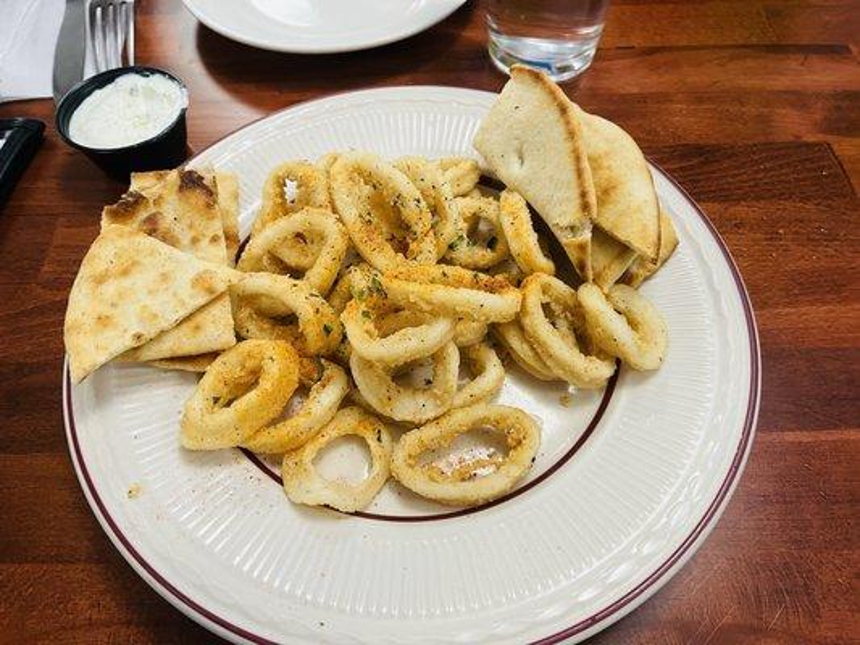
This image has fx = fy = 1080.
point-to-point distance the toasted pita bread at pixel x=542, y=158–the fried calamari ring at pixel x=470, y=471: 5.2 inches.
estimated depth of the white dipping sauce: 19.5 inches.
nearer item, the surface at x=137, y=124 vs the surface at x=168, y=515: The surface at x=168, y=515.
